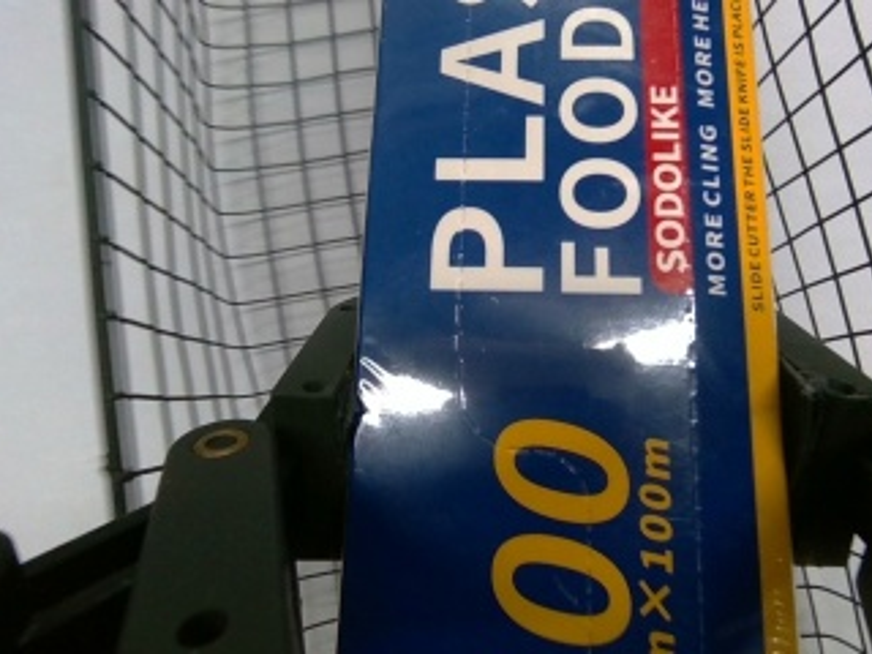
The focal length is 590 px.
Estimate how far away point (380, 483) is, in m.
0.07
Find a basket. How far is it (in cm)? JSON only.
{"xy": [224, 205], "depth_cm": 17.9}
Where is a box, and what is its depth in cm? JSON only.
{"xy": [565, 328], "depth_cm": 7.6}
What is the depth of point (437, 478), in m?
0.07
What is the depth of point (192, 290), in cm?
17.3
